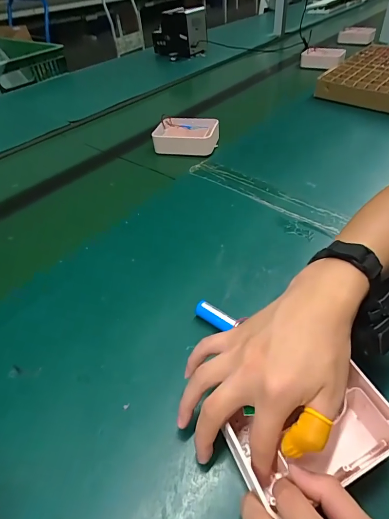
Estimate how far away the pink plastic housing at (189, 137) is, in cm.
72.9
